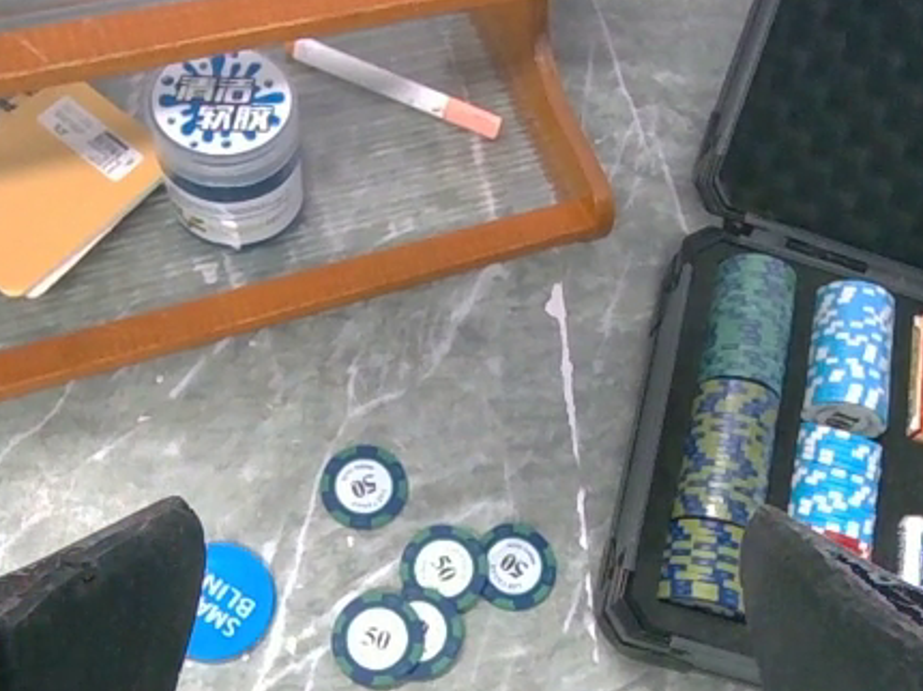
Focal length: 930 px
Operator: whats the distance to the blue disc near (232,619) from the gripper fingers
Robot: 28.2 centimetres
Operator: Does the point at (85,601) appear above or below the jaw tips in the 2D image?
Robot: below
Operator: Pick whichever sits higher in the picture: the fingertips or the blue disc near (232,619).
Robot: the fingertips
